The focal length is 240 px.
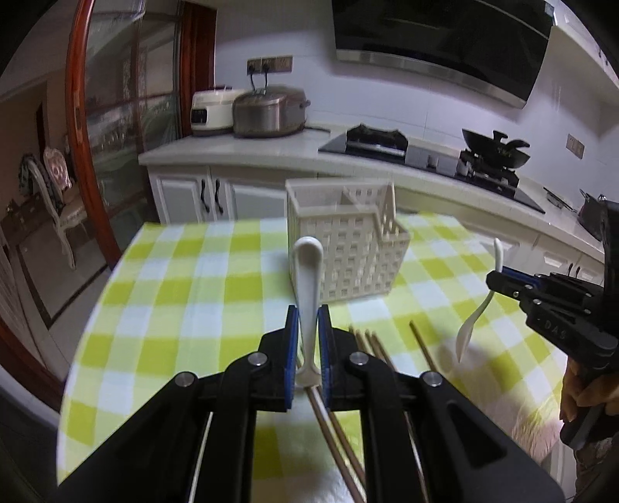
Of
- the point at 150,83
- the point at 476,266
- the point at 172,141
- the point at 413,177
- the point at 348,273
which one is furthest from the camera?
the point at 172,141

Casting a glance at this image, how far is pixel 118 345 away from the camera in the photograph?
0.233 m

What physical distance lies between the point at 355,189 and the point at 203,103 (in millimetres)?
952

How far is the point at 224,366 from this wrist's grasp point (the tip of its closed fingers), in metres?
0.173

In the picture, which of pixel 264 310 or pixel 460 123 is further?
pixel 460 123

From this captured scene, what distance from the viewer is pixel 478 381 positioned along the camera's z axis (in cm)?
21.8

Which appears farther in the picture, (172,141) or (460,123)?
(172,141)

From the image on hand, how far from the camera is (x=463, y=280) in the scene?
1.228ft

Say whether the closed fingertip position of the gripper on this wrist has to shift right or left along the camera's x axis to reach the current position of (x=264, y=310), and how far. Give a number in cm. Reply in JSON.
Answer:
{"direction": "left", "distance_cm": 6.0}

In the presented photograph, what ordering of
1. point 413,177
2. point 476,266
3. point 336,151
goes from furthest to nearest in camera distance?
point 336,151
point 413,177
point 476,266

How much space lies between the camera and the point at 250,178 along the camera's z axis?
0.720m

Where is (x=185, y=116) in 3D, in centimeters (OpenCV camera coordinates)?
(-71.1, -79.9, 107.4)

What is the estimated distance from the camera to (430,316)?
1.020 ft

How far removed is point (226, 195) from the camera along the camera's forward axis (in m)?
0.785

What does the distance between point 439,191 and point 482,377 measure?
47.0cm

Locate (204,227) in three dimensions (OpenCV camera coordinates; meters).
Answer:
(-0.222, -0.058, 0.473)

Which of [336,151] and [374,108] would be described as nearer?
[336,151]

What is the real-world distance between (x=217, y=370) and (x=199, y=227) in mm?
329

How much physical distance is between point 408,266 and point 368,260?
0.156 m

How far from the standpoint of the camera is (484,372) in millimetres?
228

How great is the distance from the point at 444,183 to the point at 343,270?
0.442m

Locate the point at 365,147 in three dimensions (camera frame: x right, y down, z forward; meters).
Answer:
(0.192, -0.365, 0.738)

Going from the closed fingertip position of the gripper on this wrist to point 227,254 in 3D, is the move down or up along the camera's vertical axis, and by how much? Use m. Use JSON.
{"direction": "up", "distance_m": 0.036}

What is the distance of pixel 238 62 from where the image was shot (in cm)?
95.6

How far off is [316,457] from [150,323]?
270mm

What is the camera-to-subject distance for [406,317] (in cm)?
31.0

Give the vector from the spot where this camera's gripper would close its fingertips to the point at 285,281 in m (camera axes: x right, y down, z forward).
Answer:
(-0.035, 0.006, 0.229)
